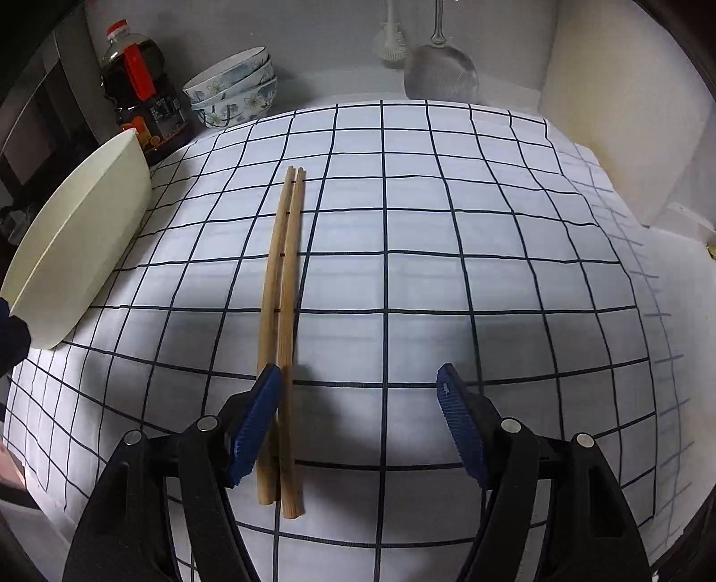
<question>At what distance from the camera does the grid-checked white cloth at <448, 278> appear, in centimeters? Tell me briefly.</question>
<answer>It's about 15.0 cm away.</answer>
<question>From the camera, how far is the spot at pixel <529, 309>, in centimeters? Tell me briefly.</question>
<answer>About 13.7 cm from the camera.</answer>
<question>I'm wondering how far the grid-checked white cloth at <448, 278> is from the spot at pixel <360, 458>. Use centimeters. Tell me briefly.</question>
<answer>It's about 10.5 cm.</answer>
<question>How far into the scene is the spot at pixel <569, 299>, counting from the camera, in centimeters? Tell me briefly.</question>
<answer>Depth: 13.6 cm.</answer>
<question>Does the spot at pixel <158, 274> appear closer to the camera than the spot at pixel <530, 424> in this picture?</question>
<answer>no</answer>
